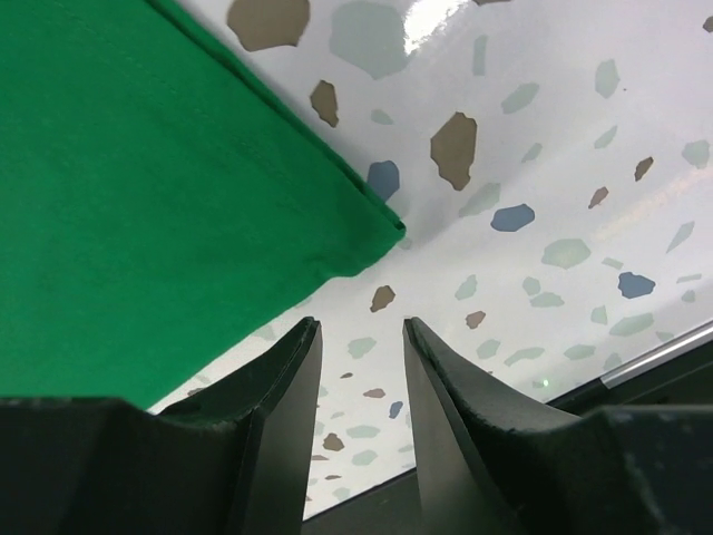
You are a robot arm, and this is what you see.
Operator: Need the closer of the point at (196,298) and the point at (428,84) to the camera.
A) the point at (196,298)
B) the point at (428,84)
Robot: B
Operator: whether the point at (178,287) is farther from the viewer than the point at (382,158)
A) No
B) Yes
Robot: B
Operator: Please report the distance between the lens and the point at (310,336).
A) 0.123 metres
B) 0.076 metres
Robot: A
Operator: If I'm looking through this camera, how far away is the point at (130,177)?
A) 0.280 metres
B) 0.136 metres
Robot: B
